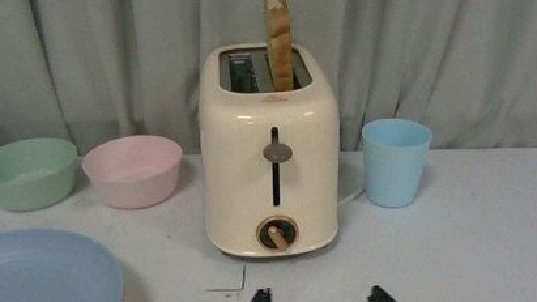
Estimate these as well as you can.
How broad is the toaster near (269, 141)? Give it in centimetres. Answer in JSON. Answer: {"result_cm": 12.4}
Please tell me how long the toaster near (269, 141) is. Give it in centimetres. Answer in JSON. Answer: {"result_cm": 18.6}
